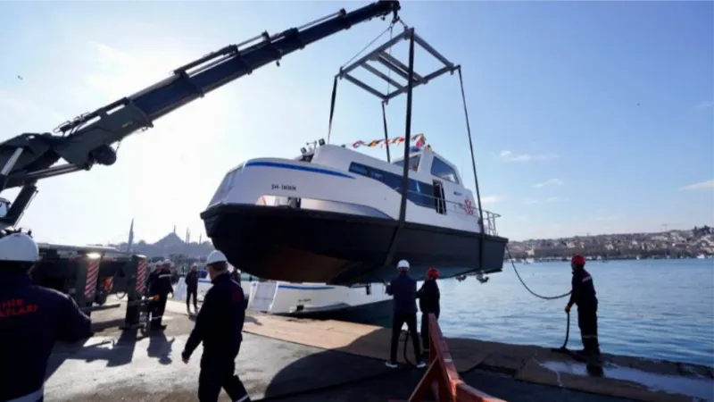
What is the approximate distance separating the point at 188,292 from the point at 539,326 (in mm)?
13472

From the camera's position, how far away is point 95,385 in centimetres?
400

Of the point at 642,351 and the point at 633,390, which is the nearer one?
the point at 633,390

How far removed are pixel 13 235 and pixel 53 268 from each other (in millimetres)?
5289

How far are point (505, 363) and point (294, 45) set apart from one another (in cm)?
869

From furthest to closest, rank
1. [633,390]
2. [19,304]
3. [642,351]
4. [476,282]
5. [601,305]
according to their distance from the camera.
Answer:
[476,282] → [601,305] → [642,351] → [633,390] → [19,304]

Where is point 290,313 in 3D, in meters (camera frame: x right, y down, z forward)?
(-2.27, 3.82, 12.20)

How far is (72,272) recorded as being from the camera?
5.92 m

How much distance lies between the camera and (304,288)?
40.9 ft

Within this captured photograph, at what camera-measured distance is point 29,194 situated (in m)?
8.25

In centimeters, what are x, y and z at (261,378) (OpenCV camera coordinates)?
(-115, 212, 428)

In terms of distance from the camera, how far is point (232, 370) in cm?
294

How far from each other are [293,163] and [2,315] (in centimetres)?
441

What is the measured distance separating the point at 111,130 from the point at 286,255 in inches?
212

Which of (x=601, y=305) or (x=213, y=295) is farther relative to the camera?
(x=601, y=305)

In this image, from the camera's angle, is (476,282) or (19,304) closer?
(19,304)

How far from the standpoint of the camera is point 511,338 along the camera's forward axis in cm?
1262

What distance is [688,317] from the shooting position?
52.9 ft

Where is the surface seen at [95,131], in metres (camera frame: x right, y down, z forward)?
(-5.76, -1.52, 7.88)

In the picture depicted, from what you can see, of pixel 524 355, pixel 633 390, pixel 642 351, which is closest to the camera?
pixel 633 390

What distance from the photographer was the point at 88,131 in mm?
7840

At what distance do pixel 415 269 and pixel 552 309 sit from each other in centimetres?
1621

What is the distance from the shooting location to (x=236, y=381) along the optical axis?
297 centimetres
